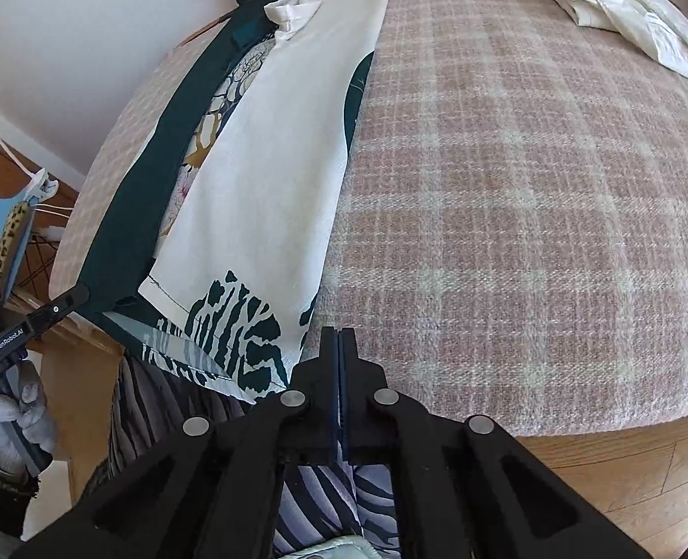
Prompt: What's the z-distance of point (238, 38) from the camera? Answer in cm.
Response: 25.8 cm

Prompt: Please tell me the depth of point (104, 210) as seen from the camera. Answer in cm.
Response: 24.2 cm

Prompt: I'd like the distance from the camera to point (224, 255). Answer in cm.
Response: 15.7 cm

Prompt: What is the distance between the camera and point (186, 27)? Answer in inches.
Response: 18.0 in

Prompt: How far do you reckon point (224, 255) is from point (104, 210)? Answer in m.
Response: 0.210 m

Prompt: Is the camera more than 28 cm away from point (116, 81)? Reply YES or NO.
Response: YES

